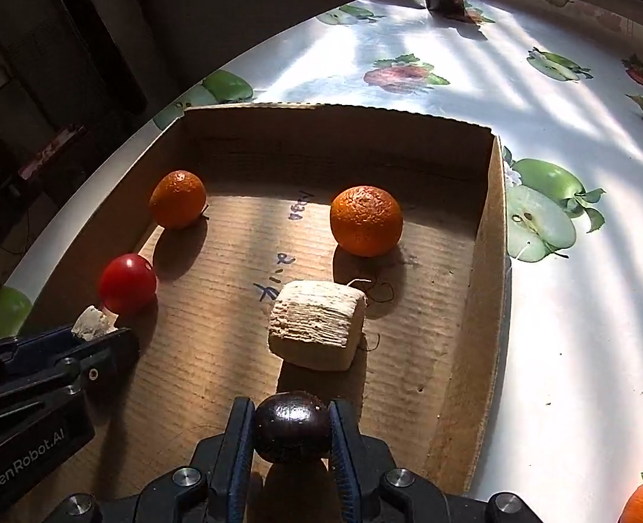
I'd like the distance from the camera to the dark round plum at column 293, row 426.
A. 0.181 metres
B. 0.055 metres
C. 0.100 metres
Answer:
C.
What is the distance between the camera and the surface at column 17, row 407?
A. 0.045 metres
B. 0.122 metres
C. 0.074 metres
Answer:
C.
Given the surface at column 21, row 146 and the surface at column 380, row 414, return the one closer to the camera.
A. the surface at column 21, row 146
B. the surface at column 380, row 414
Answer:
B.
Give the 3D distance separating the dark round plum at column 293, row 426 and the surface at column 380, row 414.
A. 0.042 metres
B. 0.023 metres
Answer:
A.
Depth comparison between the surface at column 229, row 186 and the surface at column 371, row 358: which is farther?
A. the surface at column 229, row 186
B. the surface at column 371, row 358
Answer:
A.
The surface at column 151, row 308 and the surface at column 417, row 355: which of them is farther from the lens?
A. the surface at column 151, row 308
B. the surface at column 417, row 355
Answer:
A.
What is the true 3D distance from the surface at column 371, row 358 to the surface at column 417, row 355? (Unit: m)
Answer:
0.019 metres.
